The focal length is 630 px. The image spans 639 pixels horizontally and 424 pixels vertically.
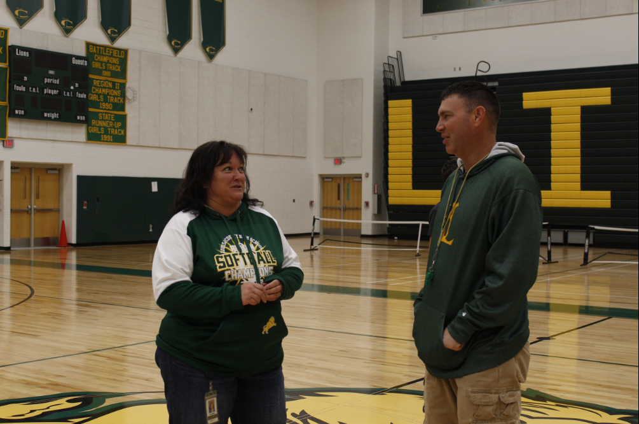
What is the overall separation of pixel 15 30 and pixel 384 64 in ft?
40.3

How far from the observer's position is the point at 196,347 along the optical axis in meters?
2.51

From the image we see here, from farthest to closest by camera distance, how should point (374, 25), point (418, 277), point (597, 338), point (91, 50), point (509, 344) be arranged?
point (374, 25), point (91, 50), point (418, 277), point (597, 338), point (509, 344)

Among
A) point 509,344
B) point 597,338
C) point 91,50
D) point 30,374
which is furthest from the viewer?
point 91,50

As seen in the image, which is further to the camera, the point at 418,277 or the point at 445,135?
the point at 418,277

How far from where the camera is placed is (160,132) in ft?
64.9

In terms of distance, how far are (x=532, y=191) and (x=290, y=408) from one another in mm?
2631

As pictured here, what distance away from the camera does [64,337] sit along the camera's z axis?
6.61 metres

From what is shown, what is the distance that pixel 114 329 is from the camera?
707cm

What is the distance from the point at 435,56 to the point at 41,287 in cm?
1678

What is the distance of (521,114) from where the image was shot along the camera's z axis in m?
20.1

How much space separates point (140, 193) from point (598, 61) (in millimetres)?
15079

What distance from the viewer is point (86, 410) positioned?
13.8ft

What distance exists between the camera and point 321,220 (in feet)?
82.8

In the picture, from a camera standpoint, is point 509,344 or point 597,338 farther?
point 597,338

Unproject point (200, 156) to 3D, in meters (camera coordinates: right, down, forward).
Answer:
(-0.52, -0.24, 2.74)

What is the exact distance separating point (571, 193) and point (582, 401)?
53.2ft

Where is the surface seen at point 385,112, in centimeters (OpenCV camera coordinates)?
(242, -365, 2294)

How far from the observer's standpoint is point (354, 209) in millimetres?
23953

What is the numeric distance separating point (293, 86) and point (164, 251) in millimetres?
21694

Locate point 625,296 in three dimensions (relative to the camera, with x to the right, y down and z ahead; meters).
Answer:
(4.76, 1.32, 9.75)

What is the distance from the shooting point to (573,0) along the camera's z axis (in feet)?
66.7

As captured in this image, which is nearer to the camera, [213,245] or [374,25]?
[213,245]
